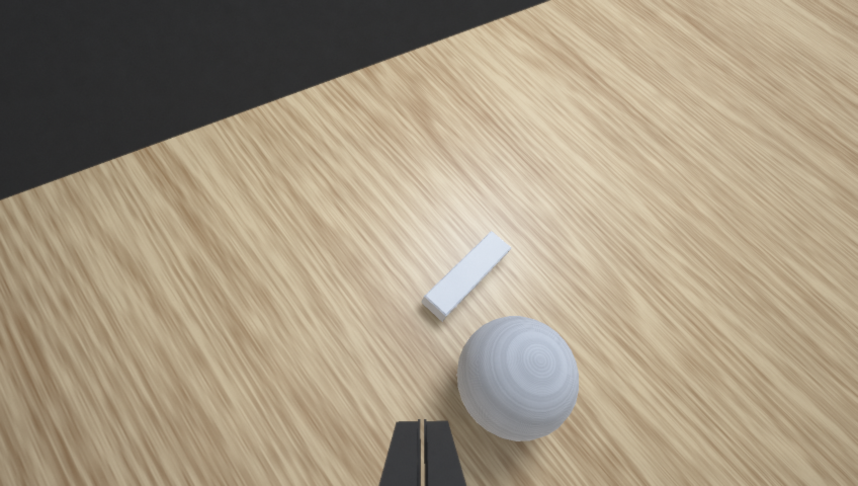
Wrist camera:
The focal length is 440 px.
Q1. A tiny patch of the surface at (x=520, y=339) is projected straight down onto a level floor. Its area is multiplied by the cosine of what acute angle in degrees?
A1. 24

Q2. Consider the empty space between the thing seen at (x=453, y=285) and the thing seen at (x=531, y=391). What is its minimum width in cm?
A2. 2.1

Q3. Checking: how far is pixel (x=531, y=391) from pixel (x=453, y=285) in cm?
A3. 8.2

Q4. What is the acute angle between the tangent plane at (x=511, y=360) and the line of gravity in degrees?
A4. 67

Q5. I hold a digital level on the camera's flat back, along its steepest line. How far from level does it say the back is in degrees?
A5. 32

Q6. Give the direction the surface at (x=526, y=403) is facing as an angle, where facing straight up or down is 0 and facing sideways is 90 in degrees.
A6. 37

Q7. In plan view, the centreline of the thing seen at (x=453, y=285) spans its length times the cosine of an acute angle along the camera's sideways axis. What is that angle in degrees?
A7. 48

